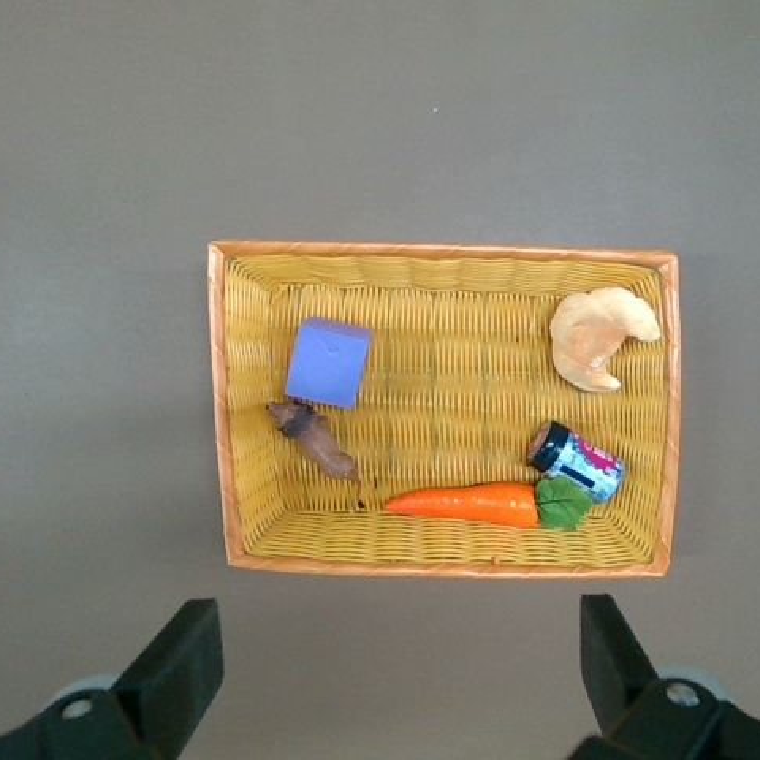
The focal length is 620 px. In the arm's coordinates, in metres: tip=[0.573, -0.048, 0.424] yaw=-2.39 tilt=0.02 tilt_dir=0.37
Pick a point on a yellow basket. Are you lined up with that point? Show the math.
Yellow basket: pixel (459, 388)
Where the gripper would land: (437, 398)
Error right in the picture ≈ 0.021 m
Error up in the picture ≈ 0.009 m
Picture right, in the arm's axes = (cos(yaw), sin(yaw)) = (cos(-2.39), sin(-2.39)) = (-0.731, -0.683)
Picture up, in the arm's axes = (-sin(yaw), cos(yaw)) = (0.683, -0.731)
Move = error right × picture right + error up × picture up = 0.021 × (-0.731, -0.683) + 0.009 × (0.683, -0.731) = (-0.009, -0.021) m
Goal = tip + move = (0.573, -0.048) + (-0.009, -0.021) = (0.564, -0.069) m
Length of the move = √((-0.009)² + (-0.021)²) = 0.023 m
Lined up (within 0.02 m)? 0.023 ≥ 0.02, so no
